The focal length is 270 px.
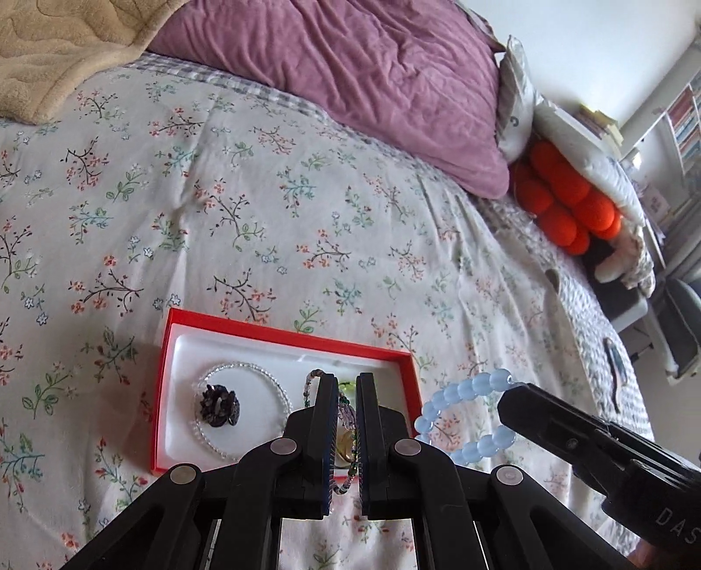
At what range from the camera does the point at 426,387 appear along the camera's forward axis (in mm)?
311

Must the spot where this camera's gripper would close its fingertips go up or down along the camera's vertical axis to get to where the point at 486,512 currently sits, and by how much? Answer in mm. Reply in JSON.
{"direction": "down", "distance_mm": 18}

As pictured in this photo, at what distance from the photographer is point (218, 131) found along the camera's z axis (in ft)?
0.96

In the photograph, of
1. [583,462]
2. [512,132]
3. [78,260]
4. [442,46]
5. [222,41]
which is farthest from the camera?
[512,132]

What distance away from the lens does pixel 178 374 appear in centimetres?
16.5

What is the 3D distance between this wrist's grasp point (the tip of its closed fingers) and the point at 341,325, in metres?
0.17

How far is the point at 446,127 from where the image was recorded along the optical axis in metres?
0.58

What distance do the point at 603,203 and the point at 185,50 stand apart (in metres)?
0.99

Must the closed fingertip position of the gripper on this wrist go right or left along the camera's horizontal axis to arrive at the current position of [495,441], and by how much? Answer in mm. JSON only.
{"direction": "right", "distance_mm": 68}

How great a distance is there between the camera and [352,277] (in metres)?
0.34

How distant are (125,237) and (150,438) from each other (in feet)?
0.53

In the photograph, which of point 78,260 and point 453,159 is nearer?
point 78,260

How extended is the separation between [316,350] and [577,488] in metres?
0.42

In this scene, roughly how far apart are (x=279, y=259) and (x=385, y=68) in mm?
450

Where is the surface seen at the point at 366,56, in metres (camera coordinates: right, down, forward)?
(0.027, -0.432, 0.467)

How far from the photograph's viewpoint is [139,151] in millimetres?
243

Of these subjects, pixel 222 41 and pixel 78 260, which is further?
pixel 222 41

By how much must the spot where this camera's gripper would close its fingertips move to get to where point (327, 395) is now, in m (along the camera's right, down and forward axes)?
(-0.008, -0.001, -0.028)

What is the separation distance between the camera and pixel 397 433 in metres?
0.09

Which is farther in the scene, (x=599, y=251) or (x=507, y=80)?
(x=599, y=251)

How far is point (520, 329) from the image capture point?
456 mm

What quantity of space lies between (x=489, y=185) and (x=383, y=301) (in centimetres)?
51.7

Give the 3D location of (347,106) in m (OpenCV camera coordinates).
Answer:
(-0.007, -0.332, 0.499)

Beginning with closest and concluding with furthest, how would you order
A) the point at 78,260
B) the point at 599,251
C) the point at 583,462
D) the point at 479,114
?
the point at 583,462
the point at 78,260
the point at 479,114
the point at 599,251

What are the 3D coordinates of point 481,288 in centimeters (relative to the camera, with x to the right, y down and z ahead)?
(19.3, -0.9, 44.8)

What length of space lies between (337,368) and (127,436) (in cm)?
15.6

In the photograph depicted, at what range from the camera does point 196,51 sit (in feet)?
1.20
